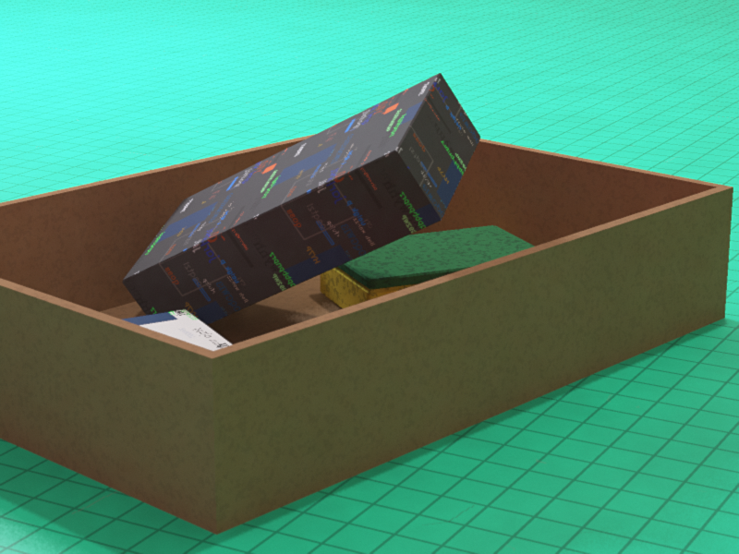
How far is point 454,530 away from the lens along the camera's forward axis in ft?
2.261

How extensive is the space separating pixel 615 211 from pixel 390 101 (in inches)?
6.67

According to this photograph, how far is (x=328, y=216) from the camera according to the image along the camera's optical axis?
0.832 m

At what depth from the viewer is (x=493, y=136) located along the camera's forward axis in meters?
1.403

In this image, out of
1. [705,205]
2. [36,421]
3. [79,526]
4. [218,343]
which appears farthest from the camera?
[705,205]

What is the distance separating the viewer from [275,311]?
0.950 metres

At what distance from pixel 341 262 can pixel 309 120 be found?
2.070ft

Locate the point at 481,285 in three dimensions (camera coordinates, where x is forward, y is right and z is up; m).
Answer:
(0.781, 0.051, -0.004)

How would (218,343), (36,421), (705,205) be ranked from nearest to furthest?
(36,421)
(218,343)
(705,205)

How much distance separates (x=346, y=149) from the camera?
854 millimetres

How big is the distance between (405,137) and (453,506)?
194mm

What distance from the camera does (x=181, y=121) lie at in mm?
1456

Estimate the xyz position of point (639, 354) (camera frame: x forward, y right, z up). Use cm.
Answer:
(89.3, 14.1, -4.0)

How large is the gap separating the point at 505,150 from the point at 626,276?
18.1 centimetres

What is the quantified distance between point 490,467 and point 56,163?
2.128 ft

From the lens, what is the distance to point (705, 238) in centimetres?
91.8

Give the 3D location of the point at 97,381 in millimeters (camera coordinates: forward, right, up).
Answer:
(719, -114, -44)

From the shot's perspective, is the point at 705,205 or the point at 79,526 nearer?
the point at 79,526

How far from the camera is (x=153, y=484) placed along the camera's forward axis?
707 mm

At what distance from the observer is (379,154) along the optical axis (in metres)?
0.813

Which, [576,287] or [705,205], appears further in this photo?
[705,205]

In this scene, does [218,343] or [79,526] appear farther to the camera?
[218,343]

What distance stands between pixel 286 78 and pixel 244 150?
2.127 feet
